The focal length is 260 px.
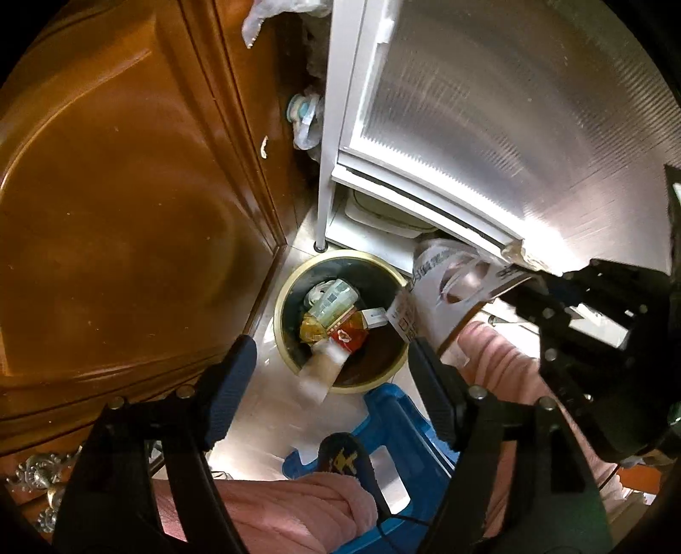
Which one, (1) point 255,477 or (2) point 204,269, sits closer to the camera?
(2) point 204,269

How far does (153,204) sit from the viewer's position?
0.13m

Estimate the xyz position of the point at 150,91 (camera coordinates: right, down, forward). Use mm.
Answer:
(-89, -84, 80)

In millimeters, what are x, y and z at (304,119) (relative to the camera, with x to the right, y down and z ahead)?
(-33, -159, 251)

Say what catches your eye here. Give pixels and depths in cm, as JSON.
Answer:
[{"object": "brown wooden cabinet door", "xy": [128, 192], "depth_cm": 10.3}, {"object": "round bin", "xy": [285, 294], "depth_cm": 41.3}, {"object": "blue plastic stool", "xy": [396, 431], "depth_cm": 42.4}, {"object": "white-framed ribbed panel", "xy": [490, 128], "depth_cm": 15.9}]

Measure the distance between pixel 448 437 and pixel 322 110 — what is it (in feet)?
0.95

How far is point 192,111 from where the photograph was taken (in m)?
0.12

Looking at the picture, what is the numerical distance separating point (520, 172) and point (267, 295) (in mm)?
540

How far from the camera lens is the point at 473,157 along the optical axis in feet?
0.64

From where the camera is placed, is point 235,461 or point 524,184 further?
point 235,461

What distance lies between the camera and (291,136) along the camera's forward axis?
29.0cm

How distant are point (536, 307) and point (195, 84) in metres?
0.24

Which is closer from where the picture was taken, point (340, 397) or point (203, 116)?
point (203, 116)

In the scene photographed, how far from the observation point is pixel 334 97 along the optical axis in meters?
0.18

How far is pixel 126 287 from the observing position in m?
0.13

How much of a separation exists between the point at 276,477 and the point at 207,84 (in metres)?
0.82

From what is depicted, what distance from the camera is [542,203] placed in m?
0.20

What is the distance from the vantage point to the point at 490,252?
28.1 centimetres
